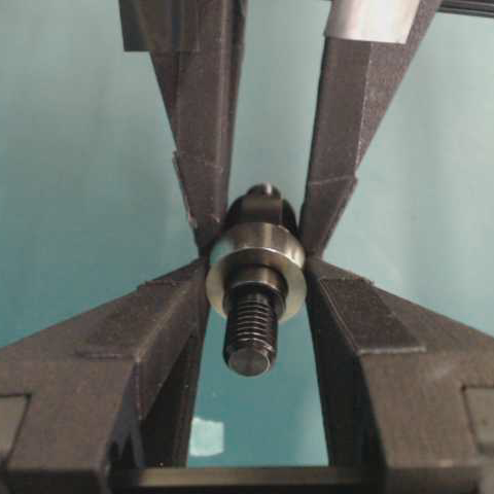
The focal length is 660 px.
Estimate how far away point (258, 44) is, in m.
0.340
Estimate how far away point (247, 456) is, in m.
0.230
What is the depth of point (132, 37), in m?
0.155
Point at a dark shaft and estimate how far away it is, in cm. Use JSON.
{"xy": [251, 331], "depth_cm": 15.2}
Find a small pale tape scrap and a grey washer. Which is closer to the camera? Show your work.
Small pale tape scrap: at (206, 435), depth ≈ 23.3 cm
Grey washer: at (257, 270), depth ≈ 16.1 cm
Depths: 16.1 < 23.3
Closer to the camera: grey washer
